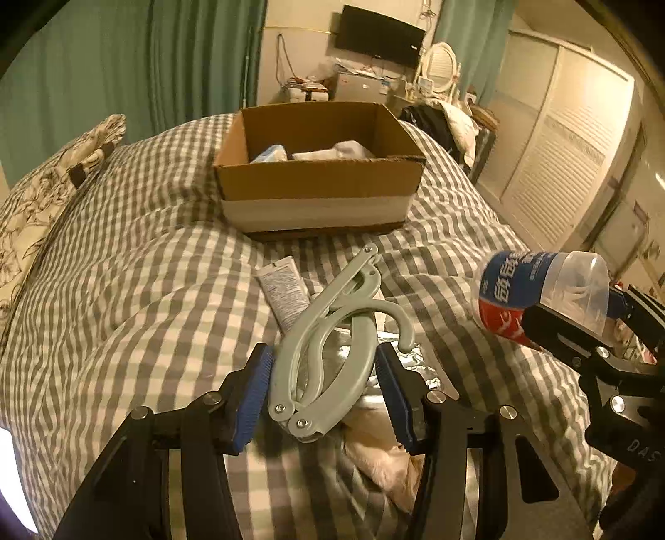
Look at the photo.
[request] Camera-to-surface at [445, 203] range? Tell me briefly.
[reply] 322 mm.
[request] By what amount is the surface at [373, 76] deeper than the surface at [159, 137]? Tell me briefly.
[reply] Close to 1037 mm.
[request] depth check: the surface at [335, 146] vs the surface at [297, 187], which is farther
Answer in a sentence.
[reply] The surface at [335, 146] is deeper.
